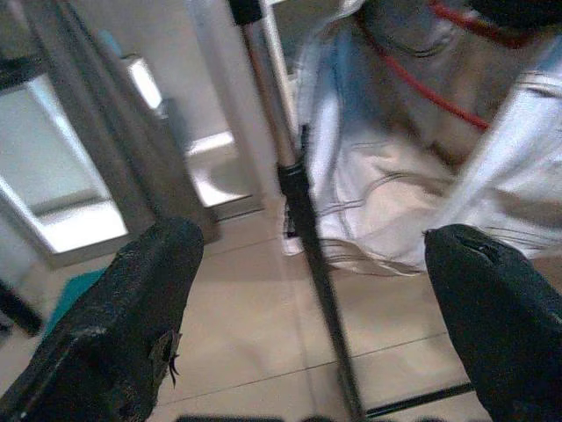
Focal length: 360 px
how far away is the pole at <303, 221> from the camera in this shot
Estimated at 334 millimetres.

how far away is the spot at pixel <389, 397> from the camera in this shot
Estimated at 805 millimetres.

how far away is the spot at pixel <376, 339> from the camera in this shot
Estimated at 909 millimetres.

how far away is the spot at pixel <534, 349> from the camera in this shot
Estimated at 61 millimetres.

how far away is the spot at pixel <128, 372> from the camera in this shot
Estimated at 63 millimetres.

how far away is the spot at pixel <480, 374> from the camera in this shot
Estimated at 76 millimetres.

